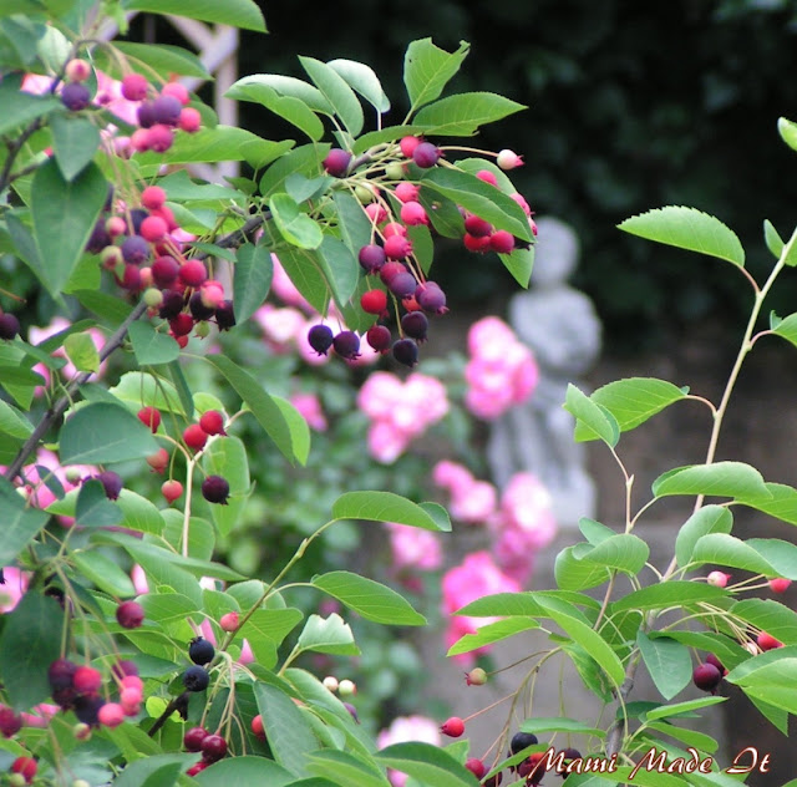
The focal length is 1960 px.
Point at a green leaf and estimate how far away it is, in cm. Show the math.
Location: (64, 219)
Endpoints: (51, 294), (85, 167)
Size in the image = sqrt((85 - 51)^2 + (294 - 167)^2) = 131 px
True size ≈ 4.7 cm
Distance from the camera = focal length * true size / size in the image = 1960 * 4.7 / 131 = 70.3 cm
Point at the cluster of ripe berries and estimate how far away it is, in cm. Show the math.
Location: (402, 258)
Endpoints: (355, 358), (440, 151)
Size in the image = sqrt((440 - 355)^2 + (358 - 151)^2) = 224 px
True size ≈ 9.5 cm
Distance from the camera = focal length * true size / size in the image = 1960 * 9.5 / 224 = 83.1 cm
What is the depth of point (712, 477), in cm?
86.4
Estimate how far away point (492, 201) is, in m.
0.811
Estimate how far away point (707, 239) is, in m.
0.939
